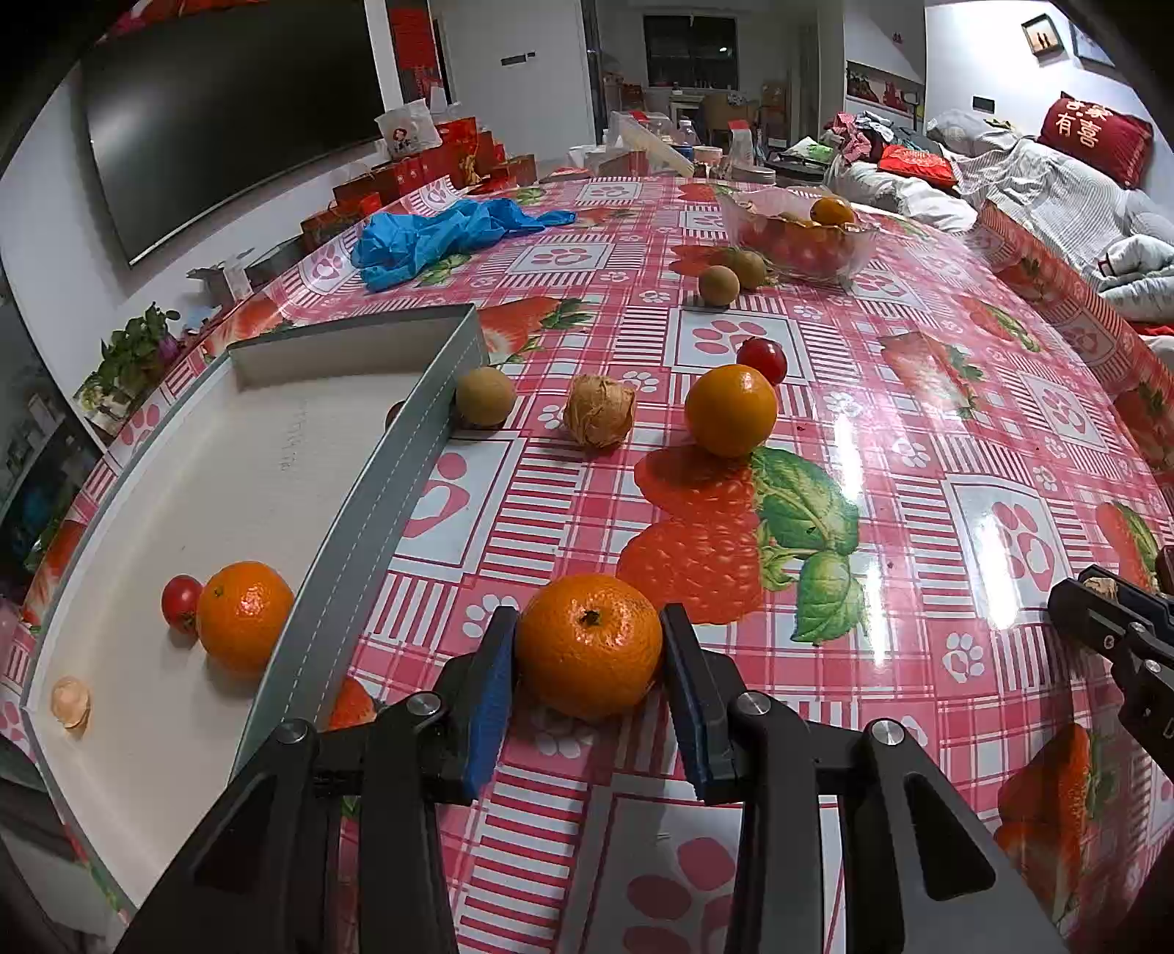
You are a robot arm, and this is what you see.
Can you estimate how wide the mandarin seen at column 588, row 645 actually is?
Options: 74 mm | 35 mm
35 mm
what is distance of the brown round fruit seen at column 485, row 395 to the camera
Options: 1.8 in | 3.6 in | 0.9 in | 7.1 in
7.1 in
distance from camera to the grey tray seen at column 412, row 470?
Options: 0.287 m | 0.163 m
0.163 m
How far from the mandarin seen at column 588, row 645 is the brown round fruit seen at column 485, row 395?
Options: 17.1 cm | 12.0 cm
12.0 cm
